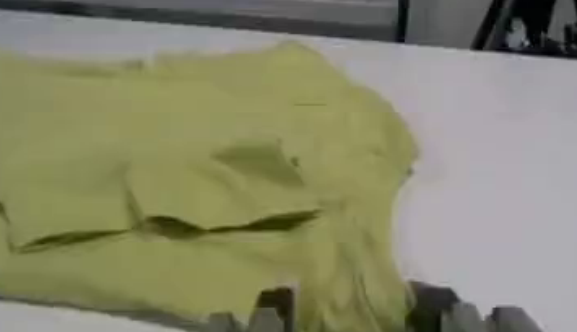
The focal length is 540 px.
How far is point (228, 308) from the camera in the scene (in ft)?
0.73

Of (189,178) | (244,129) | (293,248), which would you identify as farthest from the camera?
(244,129)

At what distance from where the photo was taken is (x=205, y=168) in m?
0.31

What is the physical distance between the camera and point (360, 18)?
0.98 m

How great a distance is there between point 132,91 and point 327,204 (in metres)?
0.21

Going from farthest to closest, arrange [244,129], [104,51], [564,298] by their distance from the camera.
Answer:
[104,51] > [244,129] > [564,298]

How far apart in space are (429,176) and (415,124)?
76 mm

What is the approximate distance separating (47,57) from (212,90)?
201 millimetres

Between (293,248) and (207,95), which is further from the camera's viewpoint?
(207,95)

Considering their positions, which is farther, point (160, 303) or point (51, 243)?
point (51, 243)

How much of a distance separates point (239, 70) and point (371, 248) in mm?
270

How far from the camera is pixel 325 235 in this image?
264 millimetres

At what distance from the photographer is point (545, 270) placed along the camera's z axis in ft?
0.78

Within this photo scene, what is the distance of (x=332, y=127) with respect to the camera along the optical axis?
1.222 feet

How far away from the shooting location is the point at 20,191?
305mm

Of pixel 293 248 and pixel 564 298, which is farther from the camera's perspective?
pixel 293 248

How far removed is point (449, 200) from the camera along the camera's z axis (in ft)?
0.97

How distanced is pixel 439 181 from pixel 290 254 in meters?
0.11

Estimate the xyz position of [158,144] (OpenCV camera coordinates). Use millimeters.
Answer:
(-80, -13, 349)

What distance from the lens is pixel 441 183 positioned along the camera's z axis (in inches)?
12.25

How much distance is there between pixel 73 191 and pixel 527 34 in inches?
35.46

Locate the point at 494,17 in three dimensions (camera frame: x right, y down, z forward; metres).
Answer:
(0.472, -0.339, 1.198)

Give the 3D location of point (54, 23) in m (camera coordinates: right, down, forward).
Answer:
(-0.261, -0.159, 0.640)
